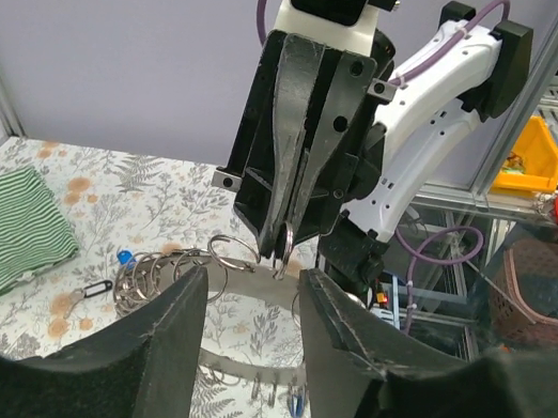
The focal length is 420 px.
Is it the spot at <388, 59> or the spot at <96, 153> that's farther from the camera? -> the spot at <96, 153>
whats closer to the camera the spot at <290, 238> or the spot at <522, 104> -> the spot at <290, 238>
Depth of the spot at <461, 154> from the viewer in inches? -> 32.0 in
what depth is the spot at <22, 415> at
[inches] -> 1.6 in
